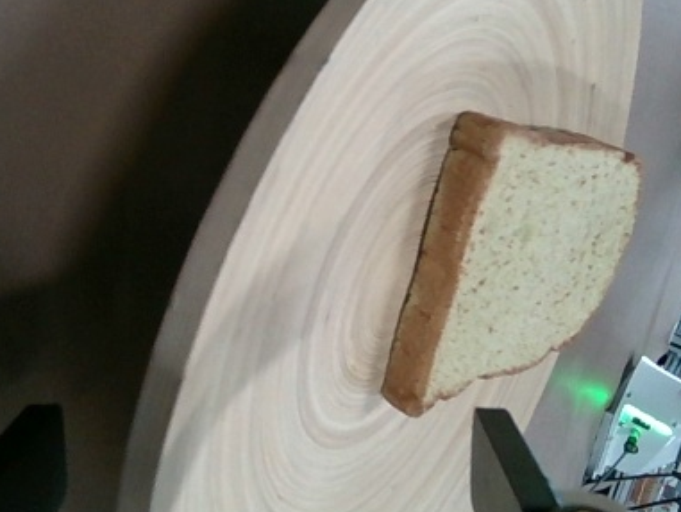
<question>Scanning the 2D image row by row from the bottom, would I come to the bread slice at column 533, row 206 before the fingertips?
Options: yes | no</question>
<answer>no</answer>
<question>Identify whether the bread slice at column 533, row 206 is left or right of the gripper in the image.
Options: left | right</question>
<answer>right</answer>
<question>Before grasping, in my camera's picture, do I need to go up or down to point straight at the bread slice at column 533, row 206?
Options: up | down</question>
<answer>up</answer>
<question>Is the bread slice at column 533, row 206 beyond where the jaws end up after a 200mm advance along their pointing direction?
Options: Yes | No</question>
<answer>No</answer>
